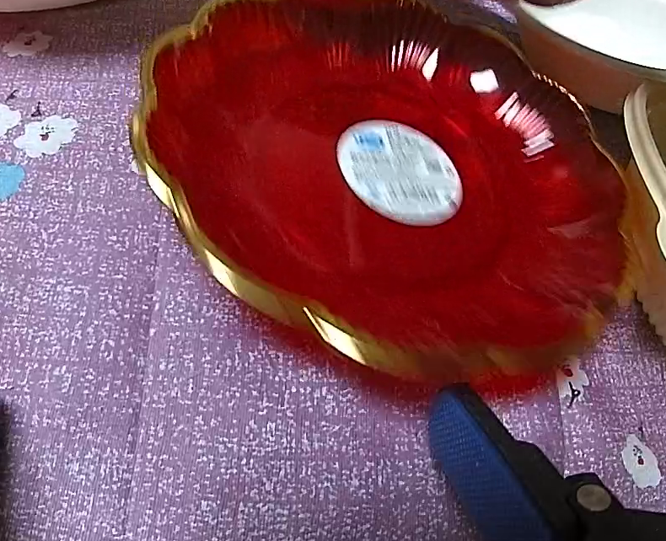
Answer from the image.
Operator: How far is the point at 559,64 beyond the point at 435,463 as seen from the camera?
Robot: 8.3 centimeters
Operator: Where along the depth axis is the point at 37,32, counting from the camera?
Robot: 17.2 centimeters
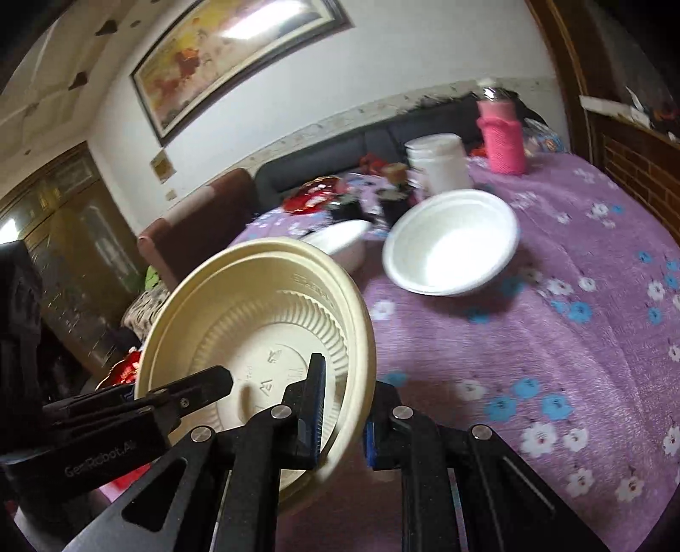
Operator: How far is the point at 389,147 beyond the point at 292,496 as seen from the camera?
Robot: 113.3 centimeters
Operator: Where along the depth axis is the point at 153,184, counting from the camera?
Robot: 206.4 centimeters
